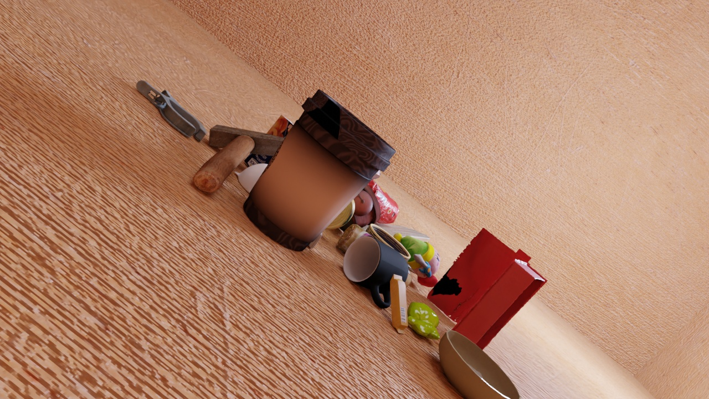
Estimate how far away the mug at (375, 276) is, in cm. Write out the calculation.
Edge pixels: (349, 245), (405, 280)
Real size parallel to the image plane ≈ 11.7 cm
Size in the image = √((405 − 349)² + (280 − 245)²) = 66 px
Focal length ≈ 510 px
Distance = focal length × real size / size in the image = 510 × 11.7 / 66 = 90.4 cm
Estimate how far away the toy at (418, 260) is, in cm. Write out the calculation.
Edge pixels: (407, 235), (433, 286)
Real size parallel to the image plane ≈ 13.5 cm
Size in the image = √((433 − 407)² + (286 − 235)²) = 57 px
Distance = focal length × real size / size in the image = 510 × 13.5 / 57 = 120.8 cm
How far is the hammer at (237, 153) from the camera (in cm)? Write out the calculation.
Edge pixels: (199, 190), (283, 137)
Real size parallel to the image plane ≈ 17.5 cm
Size in the image = √((283 − 199)² + (190 − 137)²) = 99 px
Distance = focal length × real size / size in the image = 510 × 17.5 / 99 = 90.2 cm
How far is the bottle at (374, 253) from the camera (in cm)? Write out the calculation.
Edge pixels: (344, 255), (409, 255)
Real size parallel to the image plane ≈ 13.2 cm
Size in the image = 409 − 344 = 65 px
Distance = focal length × real size / size in the image = 510 × 13.2 / 65 = 103.6 cm
